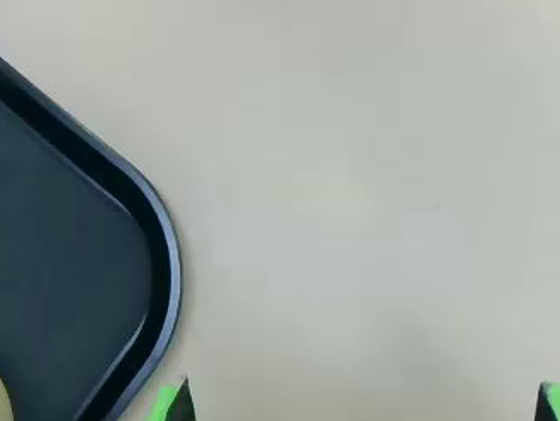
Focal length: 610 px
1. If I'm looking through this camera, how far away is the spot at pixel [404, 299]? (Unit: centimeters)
25.1
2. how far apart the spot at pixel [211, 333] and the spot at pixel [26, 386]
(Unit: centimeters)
8.4
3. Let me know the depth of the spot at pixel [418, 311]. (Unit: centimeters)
25.0
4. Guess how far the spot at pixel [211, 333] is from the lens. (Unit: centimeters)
24.7
